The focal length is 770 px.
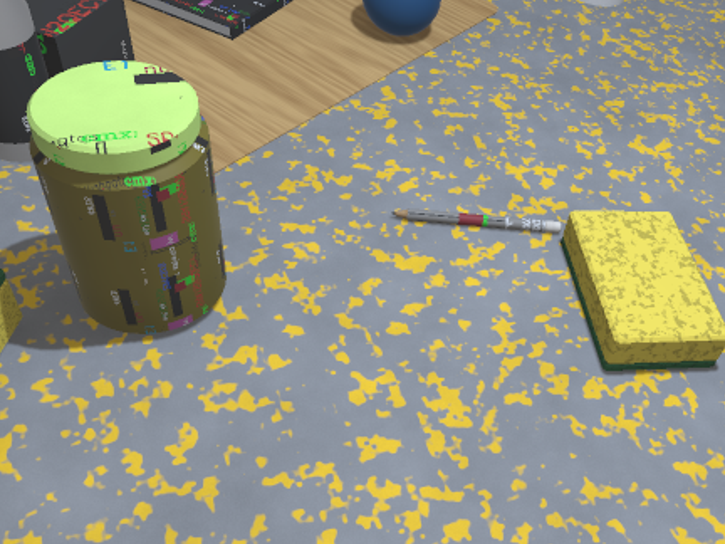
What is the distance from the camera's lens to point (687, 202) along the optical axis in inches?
21.49

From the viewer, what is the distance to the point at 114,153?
35.2 cm

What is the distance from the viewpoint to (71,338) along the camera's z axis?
0.438m

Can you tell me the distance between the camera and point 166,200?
0.376 meters

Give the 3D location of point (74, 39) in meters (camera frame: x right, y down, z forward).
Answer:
(-0.187, -0.153, 0.536)

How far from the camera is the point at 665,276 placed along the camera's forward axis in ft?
1.474

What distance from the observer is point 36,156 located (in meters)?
0.373

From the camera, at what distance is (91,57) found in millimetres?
558

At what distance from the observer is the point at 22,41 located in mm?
489

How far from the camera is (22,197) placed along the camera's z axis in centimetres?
51.5
